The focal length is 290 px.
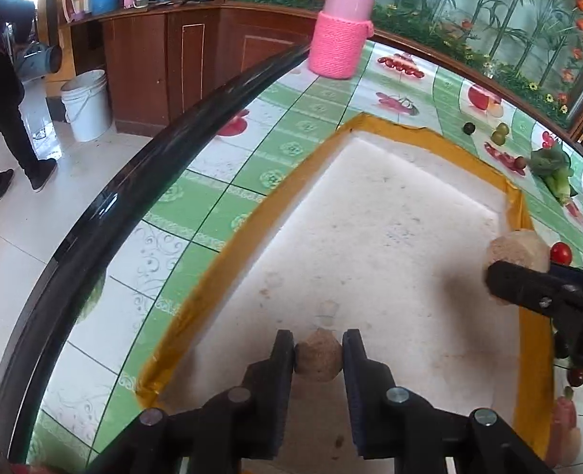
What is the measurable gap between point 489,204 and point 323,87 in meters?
0.263

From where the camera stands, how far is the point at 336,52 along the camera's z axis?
358 millimetres

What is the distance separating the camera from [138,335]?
0.452 ft

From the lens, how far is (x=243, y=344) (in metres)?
0.143

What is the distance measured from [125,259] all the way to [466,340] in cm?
22.9

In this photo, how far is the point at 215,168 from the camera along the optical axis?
0.227 m

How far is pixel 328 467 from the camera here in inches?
4.23

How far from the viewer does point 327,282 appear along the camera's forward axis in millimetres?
176

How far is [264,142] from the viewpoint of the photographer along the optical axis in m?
0.259

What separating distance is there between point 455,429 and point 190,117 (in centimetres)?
30.7

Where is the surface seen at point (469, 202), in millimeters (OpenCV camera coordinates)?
(179, -39, 257)

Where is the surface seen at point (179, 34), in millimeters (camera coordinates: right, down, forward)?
(-513, -910, 1012)

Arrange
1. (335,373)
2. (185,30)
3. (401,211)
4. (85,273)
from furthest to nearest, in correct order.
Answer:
(185,30) > (401,211) > (85,273) > (335,373)

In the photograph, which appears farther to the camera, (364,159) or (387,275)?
(364,159)

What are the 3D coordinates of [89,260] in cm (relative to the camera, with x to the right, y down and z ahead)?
(-12.7, 1.1, 15.1)

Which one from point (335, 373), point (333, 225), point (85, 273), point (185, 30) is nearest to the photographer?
point (335, 373)

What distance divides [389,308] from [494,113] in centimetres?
54.8

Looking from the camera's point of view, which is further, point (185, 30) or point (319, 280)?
point (185, 30)

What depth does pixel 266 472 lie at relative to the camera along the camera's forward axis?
0.103 m

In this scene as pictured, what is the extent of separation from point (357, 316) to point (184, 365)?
101mm

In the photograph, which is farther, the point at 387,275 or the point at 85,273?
the point at 387,275

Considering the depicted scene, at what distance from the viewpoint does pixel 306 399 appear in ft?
0.425

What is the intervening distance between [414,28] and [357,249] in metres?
1.251
